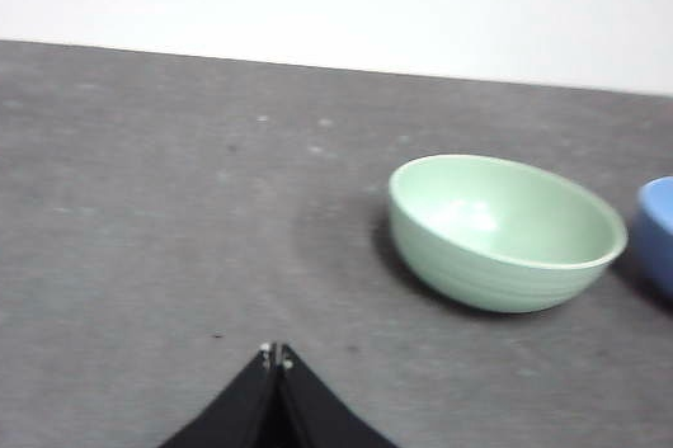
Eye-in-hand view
In which horizontal direction in the image should the gripper be moved to increase its clearance from the pale green bowl located at column 499, row 234? left
Centring the blue bowl located at column 654, row 218 horizontally in the frame: does it need to travel right or left? left
